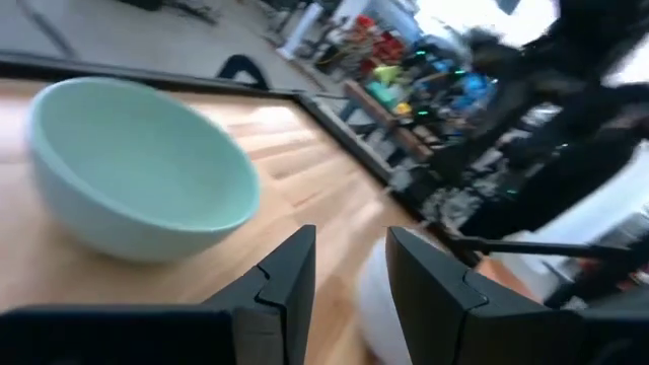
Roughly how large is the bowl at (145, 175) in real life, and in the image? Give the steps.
True size ~ 14.3 cm
Edge pixels: (34, 169), (254, 169)
Size in pixels = 254 - 34 = 220 px
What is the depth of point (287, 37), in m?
5.54
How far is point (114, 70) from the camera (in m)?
0.36
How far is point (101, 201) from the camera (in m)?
0.16
